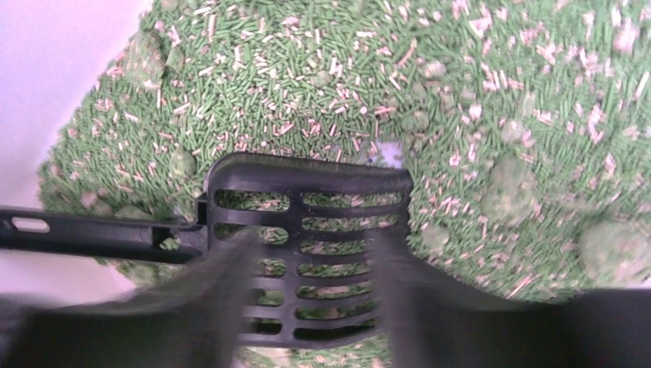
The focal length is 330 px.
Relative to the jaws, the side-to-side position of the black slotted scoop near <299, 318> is 0.9 cm left.
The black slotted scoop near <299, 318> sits 15.9 cm from the camera.
